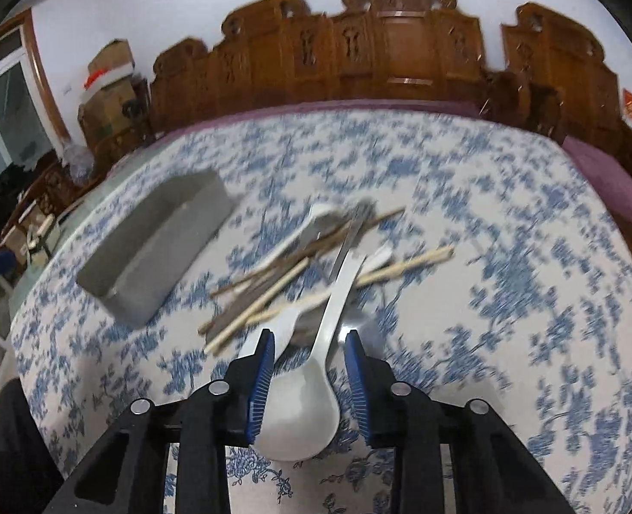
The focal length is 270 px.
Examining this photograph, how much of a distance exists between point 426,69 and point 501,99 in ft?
1.47

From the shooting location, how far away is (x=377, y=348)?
16.8 centimetres

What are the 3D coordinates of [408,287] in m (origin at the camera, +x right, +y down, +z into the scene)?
(0.073, 0.023, 0.199)

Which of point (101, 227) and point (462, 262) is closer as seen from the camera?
point (462, 262)

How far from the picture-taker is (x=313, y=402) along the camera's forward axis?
5.44 inches

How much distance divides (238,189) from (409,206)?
9.30 inches

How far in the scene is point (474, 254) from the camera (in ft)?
0.68

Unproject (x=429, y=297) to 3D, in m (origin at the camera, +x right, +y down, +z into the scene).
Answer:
(0.088, 0.030, 0.189)

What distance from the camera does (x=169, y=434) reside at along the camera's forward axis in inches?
2.29

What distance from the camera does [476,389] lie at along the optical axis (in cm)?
13.2

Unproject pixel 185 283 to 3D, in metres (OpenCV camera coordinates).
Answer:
(-0.133, 0.026, 0.247)

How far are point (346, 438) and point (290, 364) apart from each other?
2.52 inches

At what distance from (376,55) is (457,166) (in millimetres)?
978

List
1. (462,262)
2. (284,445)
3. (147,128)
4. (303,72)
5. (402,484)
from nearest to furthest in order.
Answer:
(402,484)
(284,445)
(462,262)
(303,72)
(147,128)

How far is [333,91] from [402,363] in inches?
49.29

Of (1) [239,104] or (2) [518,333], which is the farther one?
(1) [239,104]

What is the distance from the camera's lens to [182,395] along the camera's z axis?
0.16 meters

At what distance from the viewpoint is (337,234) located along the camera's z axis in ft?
0.80

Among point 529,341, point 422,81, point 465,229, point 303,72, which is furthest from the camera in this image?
point 303,72

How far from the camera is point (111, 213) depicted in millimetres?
451

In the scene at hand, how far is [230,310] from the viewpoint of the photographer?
0.21m

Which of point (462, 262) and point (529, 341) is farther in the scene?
point (462, 262)

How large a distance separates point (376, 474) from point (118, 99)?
7.489ft
